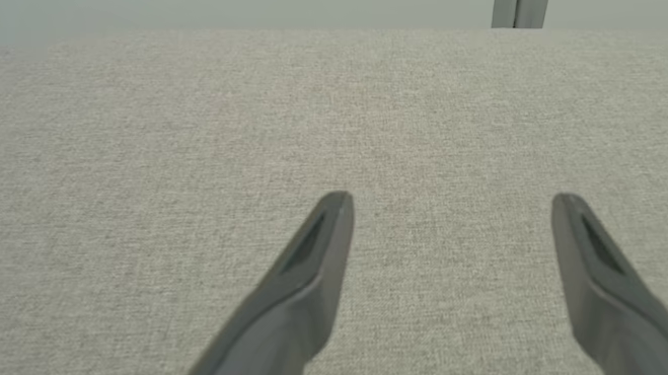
**Locate the plain tabletop with one point.**
(43, 190)

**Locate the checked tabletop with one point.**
not found

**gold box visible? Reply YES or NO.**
NO

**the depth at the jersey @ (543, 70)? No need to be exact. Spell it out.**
not in the image

